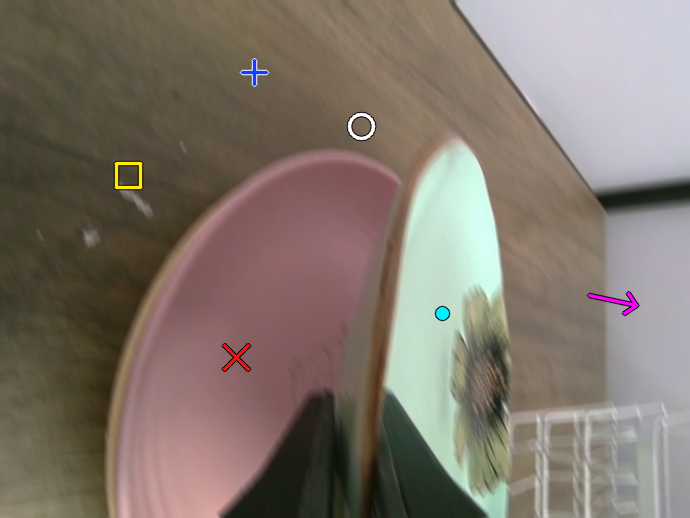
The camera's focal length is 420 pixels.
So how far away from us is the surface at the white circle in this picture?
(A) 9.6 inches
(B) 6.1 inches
A
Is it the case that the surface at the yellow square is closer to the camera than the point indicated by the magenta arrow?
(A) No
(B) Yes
B
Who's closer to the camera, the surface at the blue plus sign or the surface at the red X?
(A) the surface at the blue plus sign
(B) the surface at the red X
B
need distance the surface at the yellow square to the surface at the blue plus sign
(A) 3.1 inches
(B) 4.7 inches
A
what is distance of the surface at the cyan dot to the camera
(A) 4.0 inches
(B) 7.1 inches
B
